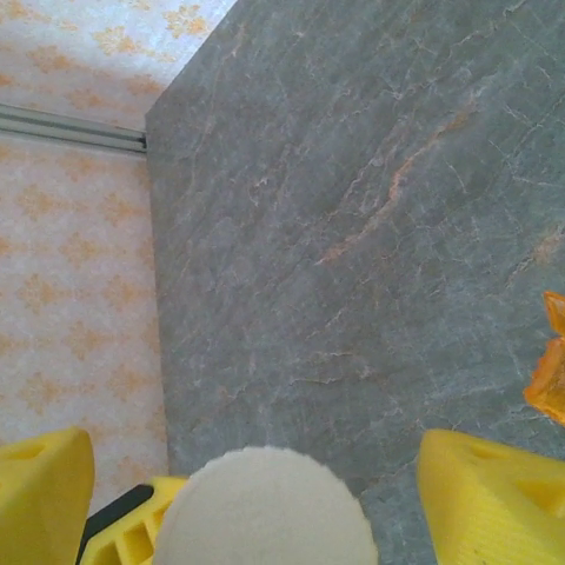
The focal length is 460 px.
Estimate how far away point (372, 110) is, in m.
0.35
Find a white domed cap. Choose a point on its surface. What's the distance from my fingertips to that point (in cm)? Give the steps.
Where the fingertips would meet: at (256, 451), depth ≈ 9.3 cm
White domed cap: at (261, 505), depth ≈ 8.6 cm
Ahead = object depth - fingertip depth = 8.6 - 9.3 = -0.7 cm
Right of the fingertips ≈ 0.1 cm
Down from the fingertips ≈ 0.7 cm
Total distance = √(ahead² + right² + down²) = √((-0.7)² + 0.1² + 0.7²) = 1.0 cm
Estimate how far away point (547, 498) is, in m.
0.07
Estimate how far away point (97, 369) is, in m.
0.71
